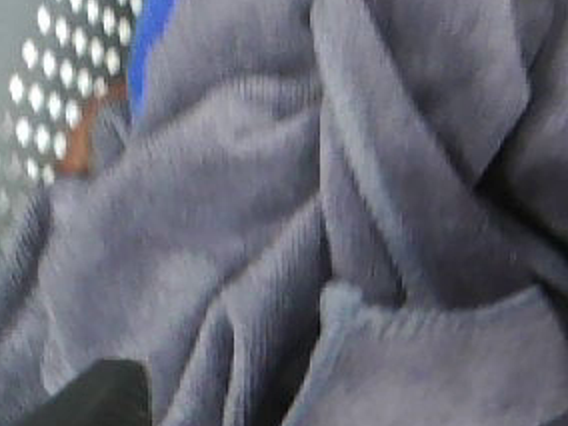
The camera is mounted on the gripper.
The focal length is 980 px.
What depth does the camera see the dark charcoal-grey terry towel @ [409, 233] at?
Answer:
8.6 in
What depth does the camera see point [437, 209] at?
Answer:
8.4 in
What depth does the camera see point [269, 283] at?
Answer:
8.7 in
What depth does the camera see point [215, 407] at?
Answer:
8.7 in
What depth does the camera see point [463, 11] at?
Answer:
8.1 in
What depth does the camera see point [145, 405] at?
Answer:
4.8 in
